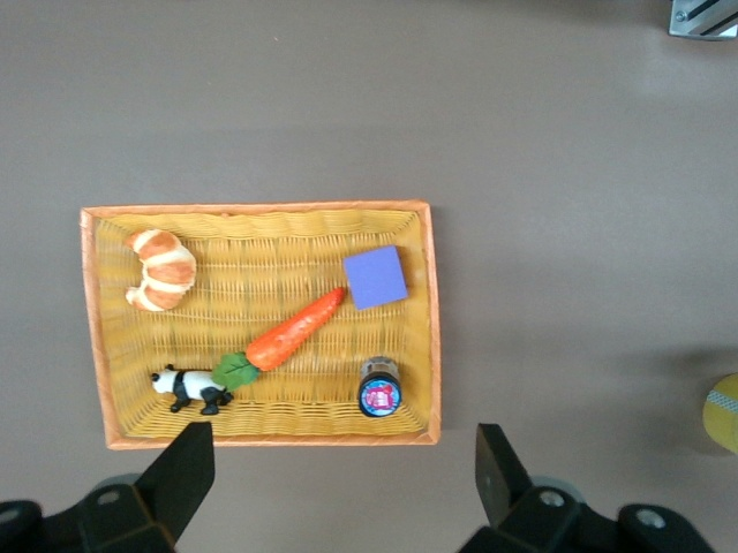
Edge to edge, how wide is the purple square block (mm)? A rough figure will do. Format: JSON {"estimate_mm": 63}
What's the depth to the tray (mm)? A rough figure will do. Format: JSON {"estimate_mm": 545}
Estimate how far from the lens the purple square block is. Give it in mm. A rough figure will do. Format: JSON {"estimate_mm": 501}
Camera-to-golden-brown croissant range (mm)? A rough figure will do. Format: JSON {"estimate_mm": 508}
